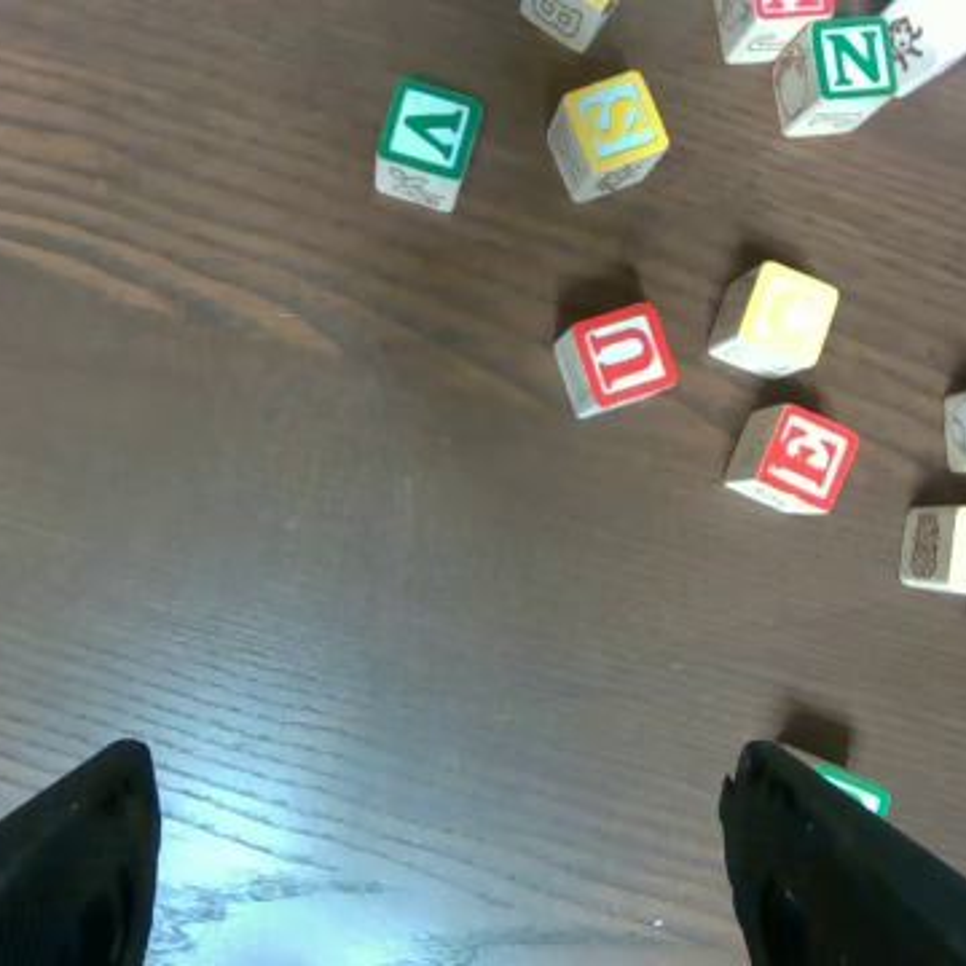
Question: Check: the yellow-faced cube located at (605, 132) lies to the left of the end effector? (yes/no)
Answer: No.

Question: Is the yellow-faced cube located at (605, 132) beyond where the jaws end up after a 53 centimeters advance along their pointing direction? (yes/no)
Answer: No.

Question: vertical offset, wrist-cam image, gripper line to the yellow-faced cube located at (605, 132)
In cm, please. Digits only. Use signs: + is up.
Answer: 4.9

